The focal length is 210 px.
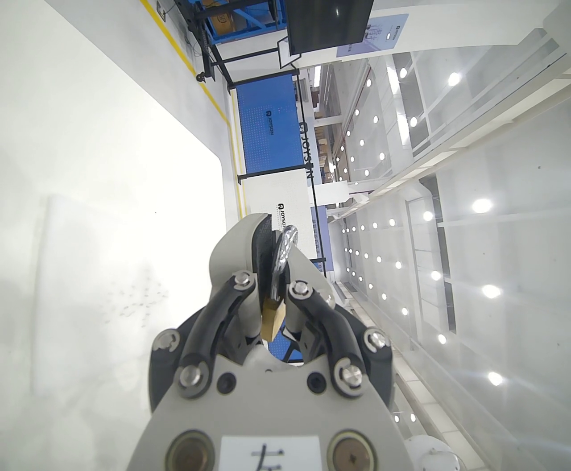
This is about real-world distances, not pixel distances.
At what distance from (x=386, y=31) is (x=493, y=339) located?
4972 mm

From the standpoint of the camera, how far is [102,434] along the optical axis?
233 millimetres

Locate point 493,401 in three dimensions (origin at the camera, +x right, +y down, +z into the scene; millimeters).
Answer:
(3764, 2899, 3269)

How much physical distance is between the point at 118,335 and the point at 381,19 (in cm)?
360.2

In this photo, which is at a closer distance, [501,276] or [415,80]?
[501,276]

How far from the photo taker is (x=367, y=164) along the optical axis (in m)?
5.99

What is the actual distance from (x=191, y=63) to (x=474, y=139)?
4331mm

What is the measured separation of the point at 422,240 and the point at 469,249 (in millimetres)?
1108

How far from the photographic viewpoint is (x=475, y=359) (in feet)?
11.98

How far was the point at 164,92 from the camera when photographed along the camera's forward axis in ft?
5.25

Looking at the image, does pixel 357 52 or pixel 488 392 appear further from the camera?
pixel 488 392

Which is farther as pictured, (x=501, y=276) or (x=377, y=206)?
(x=377, y=206)

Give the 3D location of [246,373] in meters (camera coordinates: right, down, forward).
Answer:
(-0.009, 0.041, 0.063)

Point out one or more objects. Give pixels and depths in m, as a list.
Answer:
- lock (273,317): 0.116 m

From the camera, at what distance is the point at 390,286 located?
5.98 m

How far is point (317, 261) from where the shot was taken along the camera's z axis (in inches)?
118.18

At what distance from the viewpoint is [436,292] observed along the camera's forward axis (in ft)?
14.81

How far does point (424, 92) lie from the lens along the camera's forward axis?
4.00m
